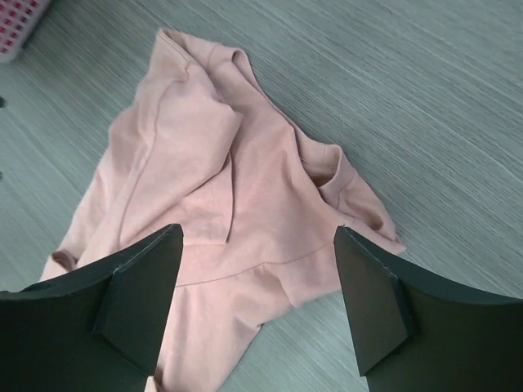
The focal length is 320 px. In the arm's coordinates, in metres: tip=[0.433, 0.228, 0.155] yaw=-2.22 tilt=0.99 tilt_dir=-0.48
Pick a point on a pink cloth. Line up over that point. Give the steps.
Pink cloth: at (204, 157)
Where the gripper would land: (295, 231)
Gap right in the image ≈ -0.076 m
Gap up in the image ≈ 0.063 m
Image right, in the arm's axes = (cos(yaw), sin(yaw)) = (cos(-2.22), sin(-2.22)) = (-0.605, -0.797)
Image up, in the arm's axes = (-sin(yaw), cos(yaw)) = (0.797, -0.605)
Move = gap right × image right + gap up × image up = -0.076 × (-0.605, -0.797) + 0.063 × (0.797, -0.605) = (0.096, 0.022) m
Target = tip + move = (0.433, 0.228) + (0.096, 0.022) = (0.529, 0.250) m
Length of the move = √(0.096² + 0.022²) = 0.098 m
Lined up already (within 0.02 m)? 0.098 ≥ 0.02, so no
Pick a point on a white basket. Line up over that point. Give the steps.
White basket: at (20, 15)
Where the gripper would land: (295, 231)
Gap right in the image ≈ -0.293 m
Gap up in the image ≈ 0.229 m
Image right, in the arm's axes = (cos(yaw), sin(yaw)) = (cos(-2.22), sin(-2.22)) = (-0.605, -0.797)
Image up, in the arm's axes = (-sin(yaw), cos(yaw)) = (0.797, -0.605)
Move = gap right × image right + gap up × image up = -0.293 × (-0.605, -0.797) + 0.229 × (0.797, -0.605) = (0.360, 0.095) m
Target = tip + move = (0.433, 0.228) + (0.360, 0.095) = (0.793, 0.323) m
Length of the move = √(0.360² + 0.095²) = 0.372 m
Lined up already (within 0.02 m)? 0.372 ≥ 0.02, so no
